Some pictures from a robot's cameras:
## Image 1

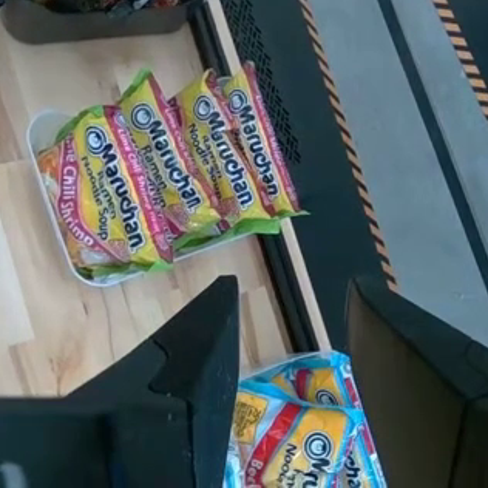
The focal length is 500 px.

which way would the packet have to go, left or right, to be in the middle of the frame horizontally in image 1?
right
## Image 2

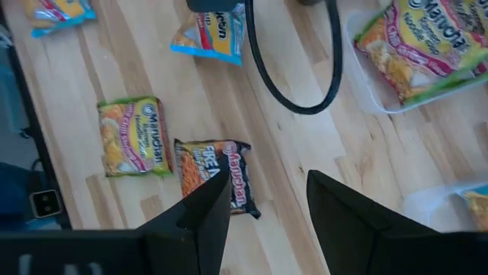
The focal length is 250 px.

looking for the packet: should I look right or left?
left
